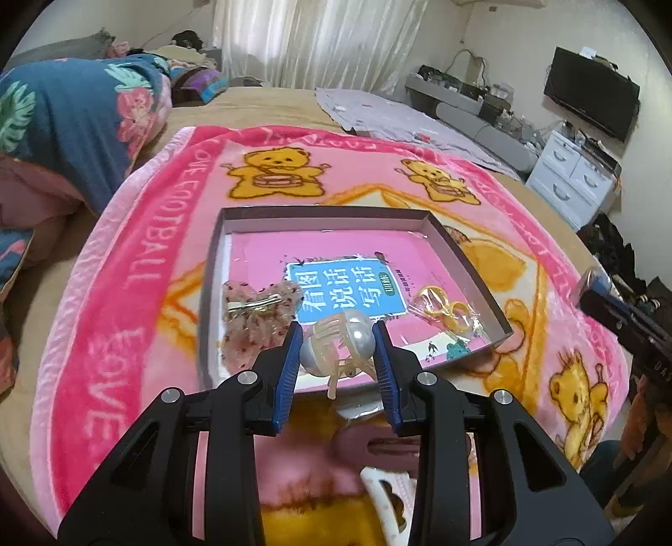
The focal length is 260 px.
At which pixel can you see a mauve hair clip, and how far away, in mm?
(378, 445), 149 mm

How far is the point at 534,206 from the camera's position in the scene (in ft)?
2.157

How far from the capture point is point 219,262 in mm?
267

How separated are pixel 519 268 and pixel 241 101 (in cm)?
117.3

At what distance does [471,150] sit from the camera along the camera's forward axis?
2.845 feet

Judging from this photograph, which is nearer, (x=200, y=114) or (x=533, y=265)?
(x=533, y=265)

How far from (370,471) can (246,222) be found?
0.299 m

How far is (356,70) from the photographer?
6.931ft

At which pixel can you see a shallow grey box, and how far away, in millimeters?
(210, 273), 233 millimeters

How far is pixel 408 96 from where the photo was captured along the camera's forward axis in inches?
96.61

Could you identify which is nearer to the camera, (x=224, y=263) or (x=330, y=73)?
(x=224, y=263)

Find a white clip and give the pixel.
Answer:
(387, 492)

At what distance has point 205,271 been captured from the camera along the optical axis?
22.1 centimetres

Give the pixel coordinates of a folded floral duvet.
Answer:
(72, 118)

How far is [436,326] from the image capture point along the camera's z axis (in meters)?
0.267

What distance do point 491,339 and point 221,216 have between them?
359 mm

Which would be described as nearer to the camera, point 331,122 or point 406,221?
point 406,221

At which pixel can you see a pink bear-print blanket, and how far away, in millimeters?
(139,273), 246 millimeters

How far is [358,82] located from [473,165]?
7.225ft

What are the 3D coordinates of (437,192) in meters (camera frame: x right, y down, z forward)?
(0.225, -0.166, 0.522)

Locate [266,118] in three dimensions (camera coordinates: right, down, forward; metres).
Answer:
(-0.228, -0.500, 0.742)

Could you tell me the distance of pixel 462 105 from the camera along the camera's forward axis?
69.86 inches

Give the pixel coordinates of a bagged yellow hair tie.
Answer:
[445, 311]
